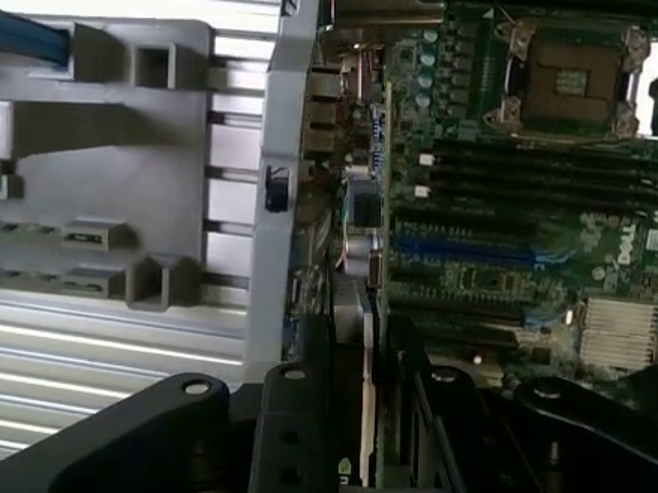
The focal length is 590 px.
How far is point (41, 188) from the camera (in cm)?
43.9
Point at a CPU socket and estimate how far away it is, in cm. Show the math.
Location: (570, 72)
Opposite edges: (564, 140), (572, 21)
Span in pixels = sqrt((572 - 564)^2 + (140 - 21)^2) = 119 px
Physical span ≈ 7.5 cm
Depth = focal length * physical span / span in pixels = 590 * 7.5 / 119 = 37.2 cm
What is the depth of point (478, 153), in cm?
38.1
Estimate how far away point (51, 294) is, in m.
0.44
